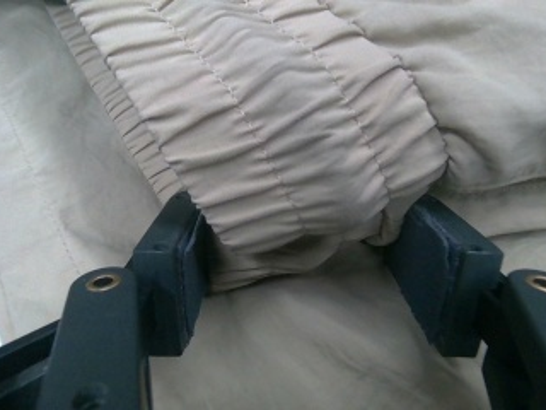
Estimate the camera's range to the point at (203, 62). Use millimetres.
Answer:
79mm
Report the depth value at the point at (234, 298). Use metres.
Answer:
0.105m
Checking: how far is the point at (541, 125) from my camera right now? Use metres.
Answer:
0.081m
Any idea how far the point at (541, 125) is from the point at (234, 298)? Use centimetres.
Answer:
8.6cm
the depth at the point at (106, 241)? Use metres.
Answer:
0.105m
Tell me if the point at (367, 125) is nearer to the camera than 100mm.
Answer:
yes
